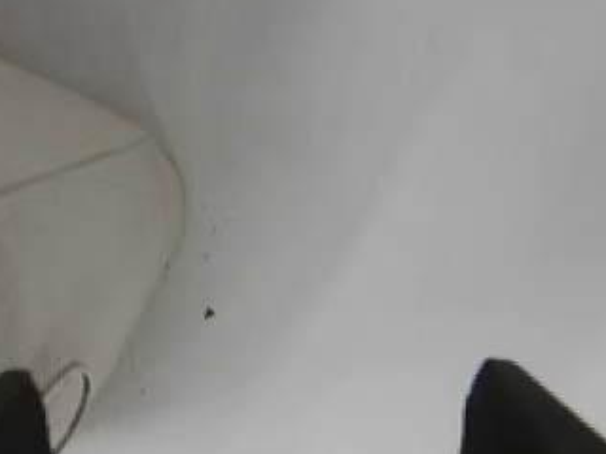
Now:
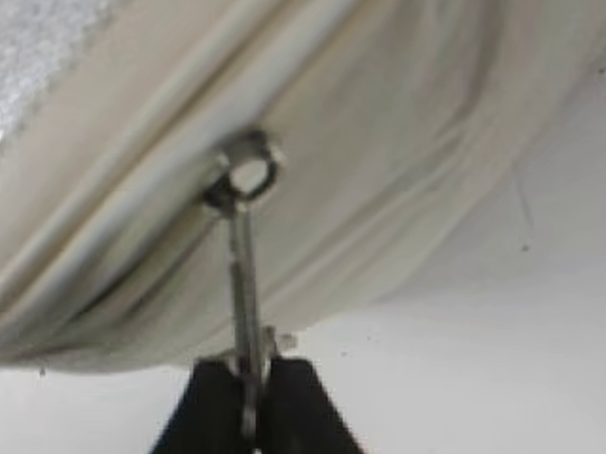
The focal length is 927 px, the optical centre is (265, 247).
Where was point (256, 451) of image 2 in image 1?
on the gripper
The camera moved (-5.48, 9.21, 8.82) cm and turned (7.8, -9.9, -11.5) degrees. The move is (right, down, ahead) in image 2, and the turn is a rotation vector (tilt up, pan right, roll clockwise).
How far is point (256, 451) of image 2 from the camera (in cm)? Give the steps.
In image 1: it moves with the camera, so can't triangulate
Depth by eye ≈ 10.9 cm
